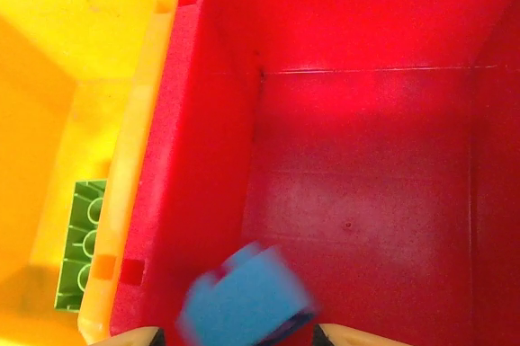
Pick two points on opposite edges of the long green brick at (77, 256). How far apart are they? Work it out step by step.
Real span ≈ 6.2 cm
Edge pixels: (68, 310), (91, 179)
Apparent span = √((91 − 68)² + (310 − 179)²) = 133 px
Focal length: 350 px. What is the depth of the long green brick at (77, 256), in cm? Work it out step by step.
Depth = focal length × real span ÷ apparent span = 350 × 6.2 ÷ 133 = 16.3 cm
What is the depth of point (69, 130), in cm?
21.2
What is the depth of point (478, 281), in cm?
13.3
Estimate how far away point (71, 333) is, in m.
0.151
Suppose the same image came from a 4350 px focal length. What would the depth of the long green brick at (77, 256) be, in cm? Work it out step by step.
Depth = focal length × real span ÷ apparent span = 4350 × 6.2 ÷ 133 = 202.8 cm
